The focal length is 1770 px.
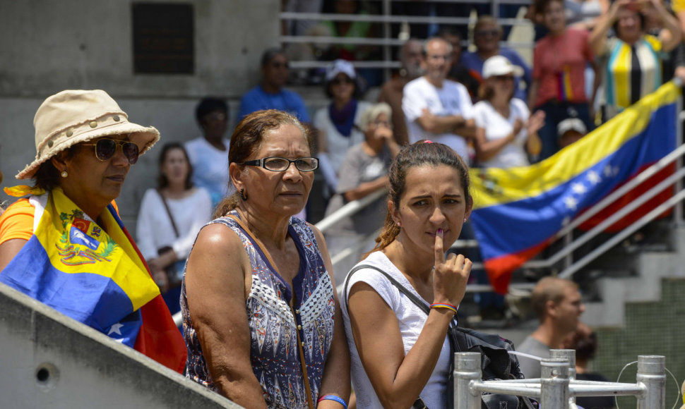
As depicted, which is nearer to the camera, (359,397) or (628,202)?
(359,397)

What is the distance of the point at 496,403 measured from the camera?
19.1ft

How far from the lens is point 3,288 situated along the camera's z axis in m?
4.64

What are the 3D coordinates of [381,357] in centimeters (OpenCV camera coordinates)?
(13, 50, 574)

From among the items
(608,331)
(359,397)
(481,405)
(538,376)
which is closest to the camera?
(481,405)

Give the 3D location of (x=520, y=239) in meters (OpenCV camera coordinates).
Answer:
(1.47, 0.29, 14.63)

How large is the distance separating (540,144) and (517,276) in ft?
4.13

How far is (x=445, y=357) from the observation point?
5953 mm

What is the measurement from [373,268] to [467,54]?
1107cm

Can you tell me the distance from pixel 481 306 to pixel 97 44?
14.0ft

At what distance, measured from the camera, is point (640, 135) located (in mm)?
15555

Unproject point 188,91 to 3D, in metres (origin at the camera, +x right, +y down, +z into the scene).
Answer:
(-1.44, -1.06, 16.56)

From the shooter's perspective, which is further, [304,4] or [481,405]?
[304,4]

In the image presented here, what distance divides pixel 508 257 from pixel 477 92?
2.55 m

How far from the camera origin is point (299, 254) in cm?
623

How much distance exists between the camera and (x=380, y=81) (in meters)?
18.2

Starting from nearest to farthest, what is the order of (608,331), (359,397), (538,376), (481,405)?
(481,405) < (359,397) < (538,376) < (608,331)

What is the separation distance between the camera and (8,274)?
554 centimetres

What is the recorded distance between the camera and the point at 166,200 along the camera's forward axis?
46.6 ft

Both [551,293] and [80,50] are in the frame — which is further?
[80,50]

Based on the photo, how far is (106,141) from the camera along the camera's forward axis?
243 inches

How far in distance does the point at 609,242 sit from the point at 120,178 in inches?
378

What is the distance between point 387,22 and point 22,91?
4.03 metres
